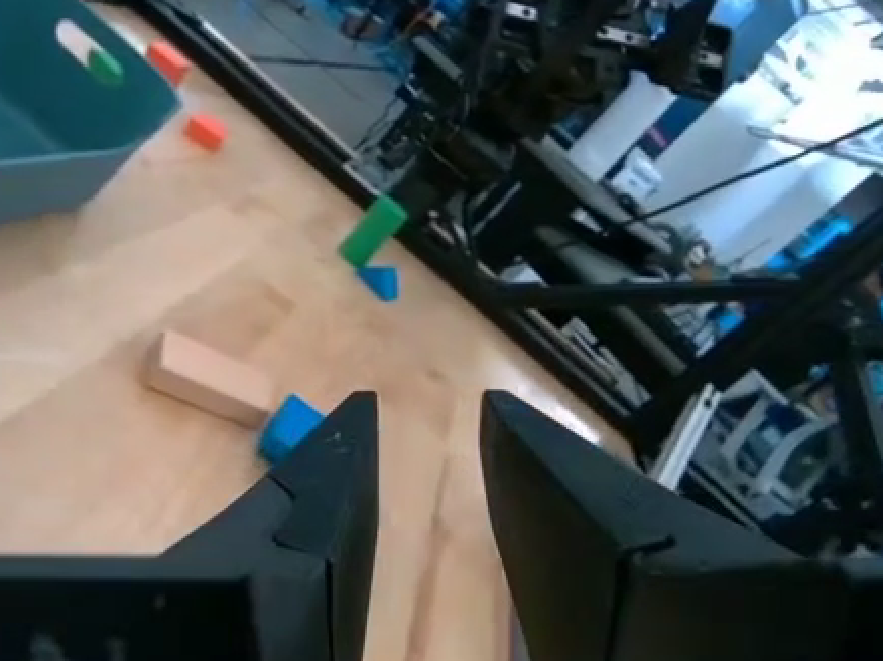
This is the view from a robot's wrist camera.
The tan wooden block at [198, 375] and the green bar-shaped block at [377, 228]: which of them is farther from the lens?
That would be the green bar-shaped block.

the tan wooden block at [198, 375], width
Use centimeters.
Best guess: 2.9 centimeters.

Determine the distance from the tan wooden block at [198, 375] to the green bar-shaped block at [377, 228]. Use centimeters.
Approximately 29.0 centimeters.

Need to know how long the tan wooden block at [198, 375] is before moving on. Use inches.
That's around 2.5 inches.

